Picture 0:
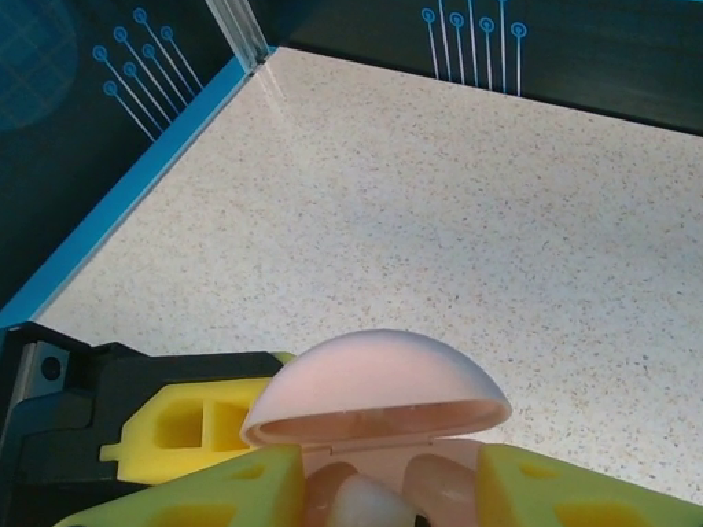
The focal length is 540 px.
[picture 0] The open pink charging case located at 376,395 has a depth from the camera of 8.7 cm.
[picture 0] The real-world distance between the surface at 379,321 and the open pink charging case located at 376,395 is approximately 43.6 cm.
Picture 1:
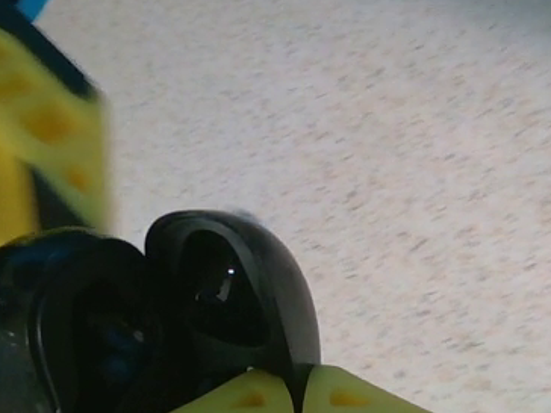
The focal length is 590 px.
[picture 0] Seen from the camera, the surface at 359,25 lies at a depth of 69.2 cm.
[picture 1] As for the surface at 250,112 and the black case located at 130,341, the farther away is the surface at 250,112.
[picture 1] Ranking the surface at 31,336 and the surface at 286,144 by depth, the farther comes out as the surface at 286,144.
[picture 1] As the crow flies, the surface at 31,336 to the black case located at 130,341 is 1.5 cm.
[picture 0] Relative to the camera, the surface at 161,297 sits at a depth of 61.4 cm.
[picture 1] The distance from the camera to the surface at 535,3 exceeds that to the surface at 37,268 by 25.8 cm.
